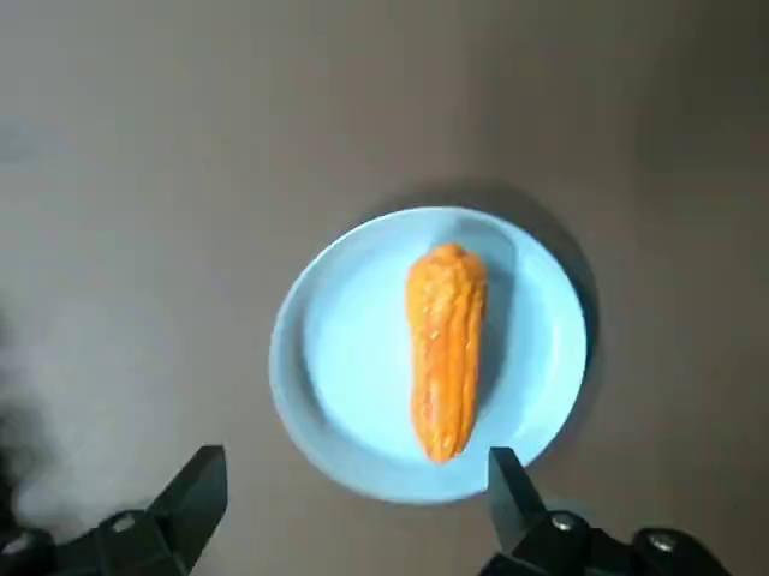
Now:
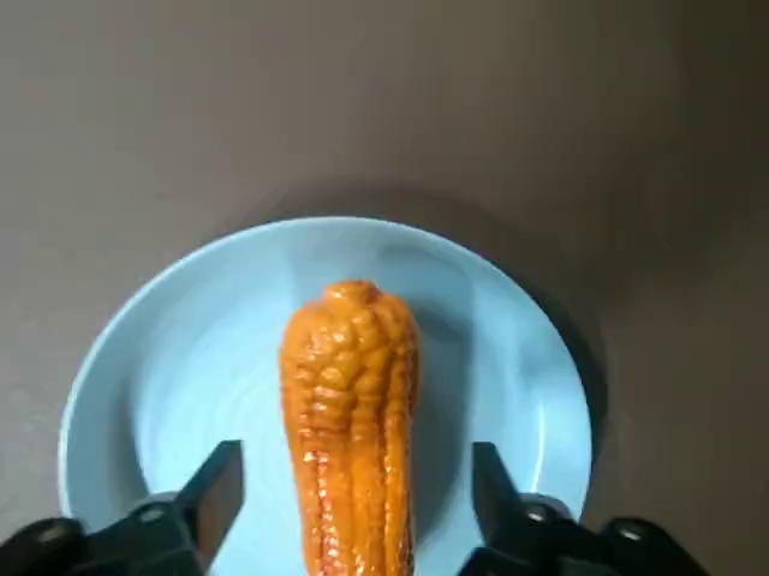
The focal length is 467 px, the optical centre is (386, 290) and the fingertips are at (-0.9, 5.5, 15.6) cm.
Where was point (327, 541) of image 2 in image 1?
[431, 391]
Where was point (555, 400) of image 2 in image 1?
[565, 319]
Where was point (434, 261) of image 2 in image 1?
[493, 232]
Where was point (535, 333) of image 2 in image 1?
[553, 277]
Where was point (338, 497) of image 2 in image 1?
[439, 367]
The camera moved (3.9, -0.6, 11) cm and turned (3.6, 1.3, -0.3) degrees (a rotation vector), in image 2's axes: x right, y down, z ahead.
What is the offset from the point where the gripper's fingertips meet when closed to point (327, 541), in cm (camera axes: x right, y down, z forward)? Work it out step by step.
In image 1: (431, 391)
Lens distortion: small
Corrected for the turn = (431, 391) rotated by (-3.6, -1.3, 0.3) degrees = (420, 422)
Shift in y = 422 - 541 = -119 px
Pixels from centre = 422 - 290 = 132 px
Depth = (focal length * move down - pixels from centre * move ahead) / shift = (467 * (-0.6) - 132 * 11) / (-119) = (-280.2 - 1452) / (-119) = -1732.2 / (-119) = 14.6 cm
Right of the camera = (x - centre x) * depth / focal length = (327 - 386) * 14.6 / 467 = -1.8 cm
Down from the camera = (y - centre y) * depth / focal length = (541 - 290) * 14.6 / 467 = 7.8 cm
From the fingertips = (right, down, depth) - fingertips = (-1.8, 7.8, 14.6) - (-0.9, 5.5, 15.6) = (-0.9, 2.3, -1.0) cm
Would the fingertips close on that exact spot? no
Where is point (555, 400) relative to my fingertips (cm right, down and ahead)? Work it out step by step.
In image 1: (565, 319)
Lens distortion: small
Corrected for the turn = (565, 319) rotated by (-3.6, -1.3, 0.3) degrees = (554, 349)
Shift in y = 349 - 400 = -51 px
Pixels from centre = 349 - 290 = 59 px
Depth = (focal length * move down - pixels from centre * move ahead) / shift = (467 * (-0.6) - 59 * 11) / (-51) = (-280.2 - 649) / (-51) = -929.2 / (-51) = 18.2 cm
Right of the camera = (x - centre x) * depth / focal length = (555 - 386) * 18.2 / 467 = 6.6 cm
Down from the camera = (y - centre y) * depth / focal length = (400 - 290) * 18.2 / 467 = 4.3 cm
From the fingertips = (right, down, depth) - fingertips = (6.6, 4.3, 18.2) - (-0.9, 5.5, 15.6) = (7.5, -1.2, 2.6) cm
Would the fingertips close on that exact spot? no
